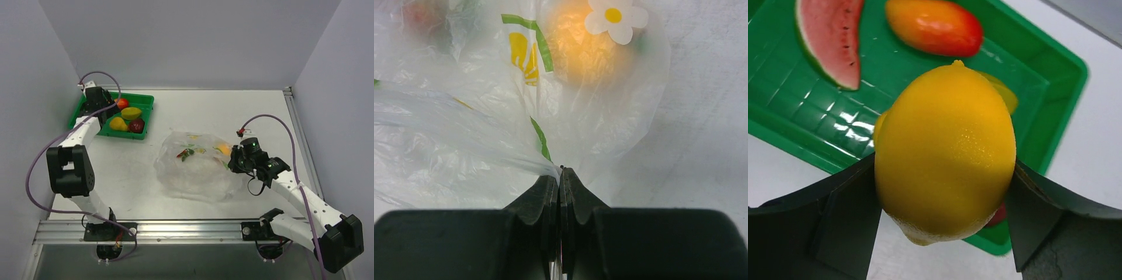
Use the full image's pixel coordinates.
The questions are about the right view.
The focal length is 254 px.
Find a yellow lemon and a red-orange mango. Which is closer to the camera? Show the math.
Yellow lemon: pixel (944, 152), depth ≈ 10.0 cm
Red-orange mango: pixel (935, 25), depth ≈ 26.9 cm
Comparison: 10.0 < 26.9
Closer: yellow lemon
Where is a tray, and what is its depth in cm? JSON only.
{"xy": [1057, 94], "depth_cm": 32.8}
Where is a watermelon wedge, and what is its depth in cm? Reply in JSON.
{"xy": [828, 25], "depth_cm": 26.3}
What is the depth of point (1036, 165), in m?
0.291
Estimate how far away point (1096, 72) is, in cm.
38.9
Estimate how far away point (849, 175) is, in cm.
10.3
